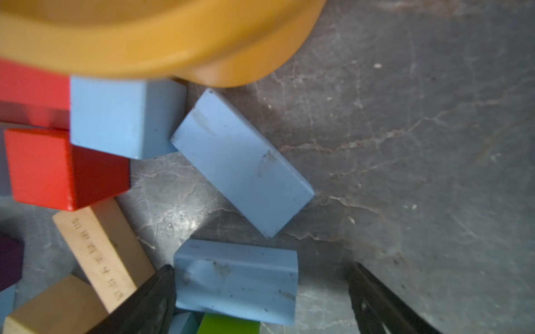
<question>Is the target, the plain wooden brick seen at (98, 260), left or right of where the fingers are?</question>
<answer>Looks like left.</answer>
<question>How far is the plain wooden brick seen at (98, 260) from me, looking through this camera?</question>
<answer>3.8 in.</answer>
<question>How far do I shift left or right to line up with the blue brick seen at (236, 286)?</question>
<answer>Looks like 0.5 in left.</answer>
